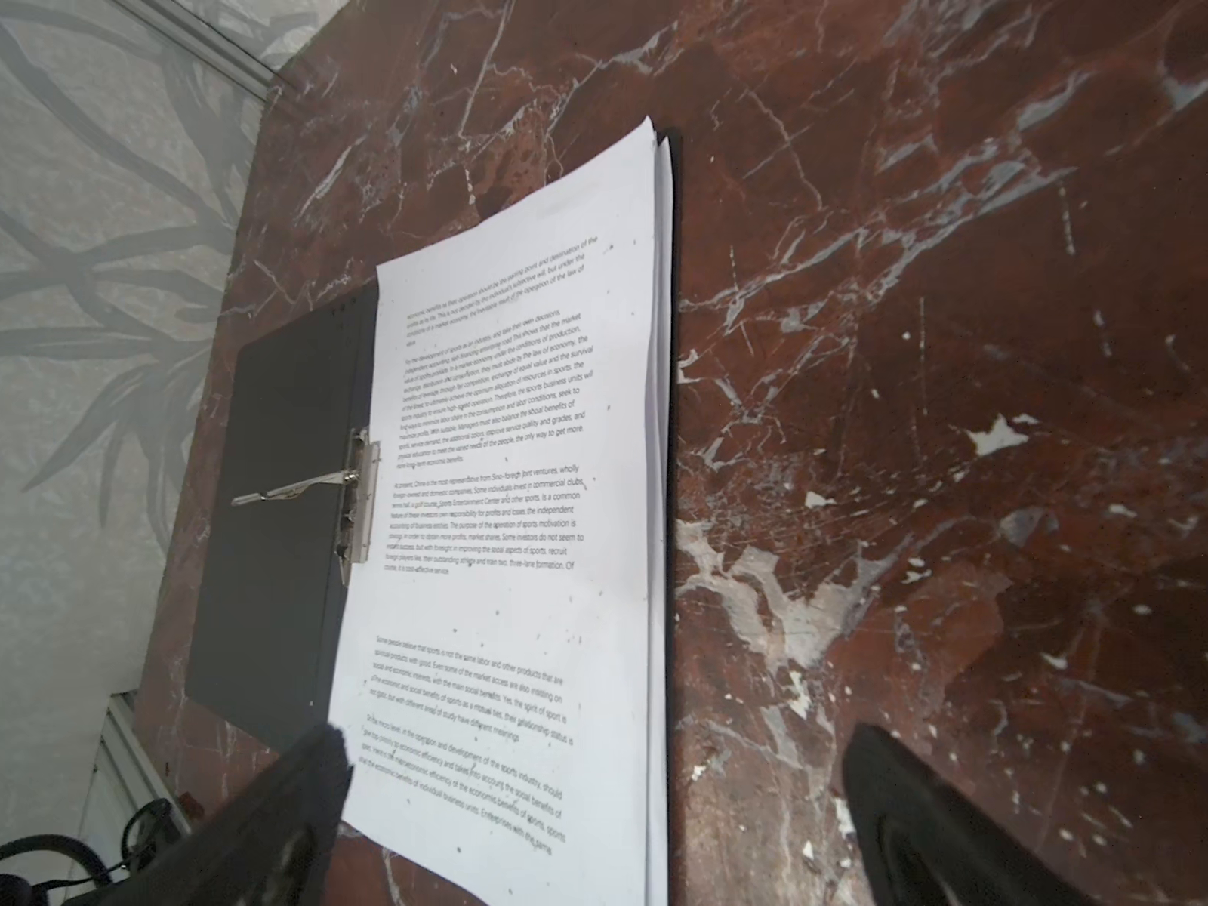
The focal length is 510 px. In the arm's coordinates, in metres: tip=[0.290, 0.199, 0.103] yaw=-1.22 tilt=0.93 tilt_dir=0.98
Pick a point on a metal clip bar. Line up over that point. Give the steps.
Metal clip bar: pixel (354, 503)
Where the gripper would land: (764, 679)
Offset right in the image ≈ -0.255 m
Offset up in the image ≈ 0.078 m
Image right, in the arm's axes = (cos(yaw), sin(yaw)) = (cos(-1.22), sin(-1.22)) = (0.344, -0.939)
Image up, in the arm's axes = (-sin(yaw), cos(yaw)) = (0.939, 0.344)
Move = offset right * image right + offset up * image up = -0.255 * (0.344, -0.939) + 0.078 * (0.939, 0.344) = (-0.014, 0.266) m
Goal = tip + move = (0.290, 0.199) + (-0.014, 0.266) = (0.276, 0.465) m
Length of the move = sqrt((-0.014)^2 + 0.266^2) = 0.266 m
Lined up already (within 0.02 m)? 0.266 >= 0.02, so no
